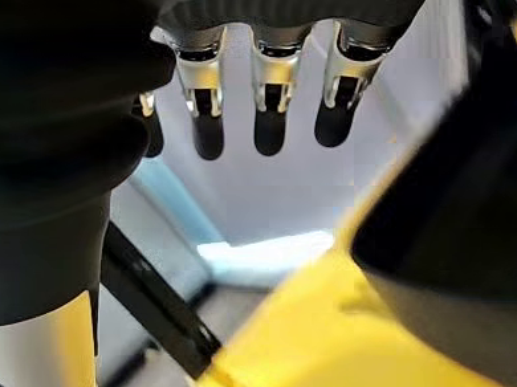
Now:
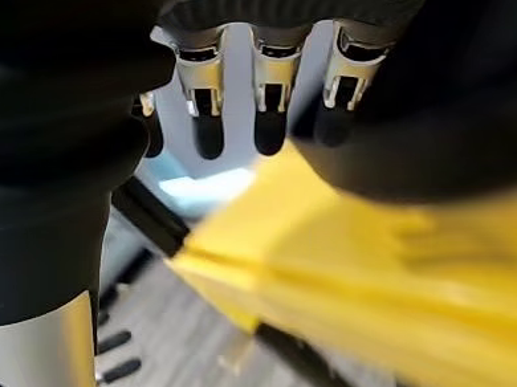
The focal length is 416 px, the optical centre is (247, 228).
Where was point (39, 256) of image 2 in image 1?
on the gripper
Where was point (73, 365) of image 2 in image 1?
on the gripper
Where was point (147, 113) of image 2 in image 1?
on the gripper
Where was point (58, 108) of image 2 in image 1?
on the gripper
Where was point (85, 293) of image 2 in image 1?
on the gripper
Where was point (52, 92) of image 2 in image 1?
on the gripper
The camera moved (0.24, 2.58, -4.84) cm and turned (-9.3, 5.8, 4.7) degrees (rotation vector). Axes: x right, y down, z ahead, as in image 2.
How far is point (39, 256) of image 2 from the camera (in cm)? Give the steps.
In image 1: it moves with the camera, so can't triangulate
Depth ≈ 6.4 cm
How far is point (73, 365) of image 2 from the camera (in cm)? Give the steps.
In image 1: it moves with the camera, so can't triangulate
Depth ≈ 8.3 cm
